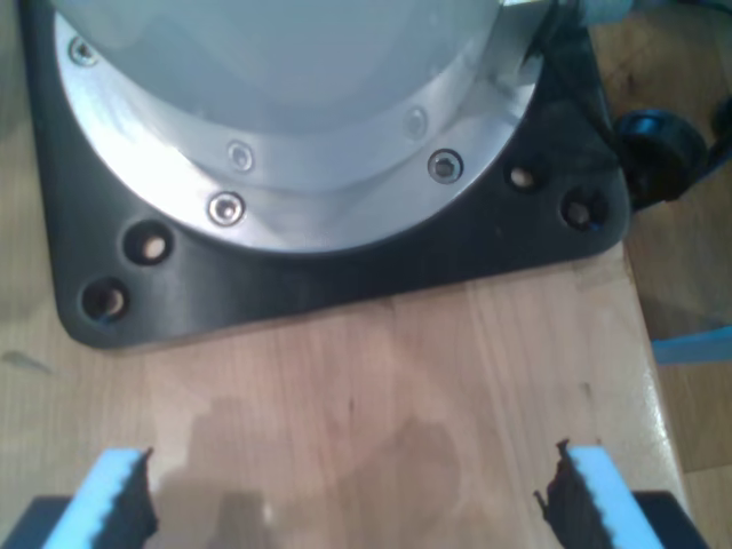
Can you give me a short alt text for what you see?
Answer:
A round base mounted on a black plate with rounded corners, seen from above on a pale wooden surface.
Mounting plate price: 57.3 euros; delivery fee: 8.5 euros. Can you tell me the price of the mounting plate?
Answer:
The mounting plate's price is 57.3 euros.
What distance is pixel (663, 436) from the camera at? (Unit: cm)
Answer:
17.6
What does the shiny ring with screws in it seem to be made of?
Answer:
The shiny ring seems to be made of metal.
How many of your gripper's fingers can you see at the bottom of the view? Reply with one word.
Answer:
Two
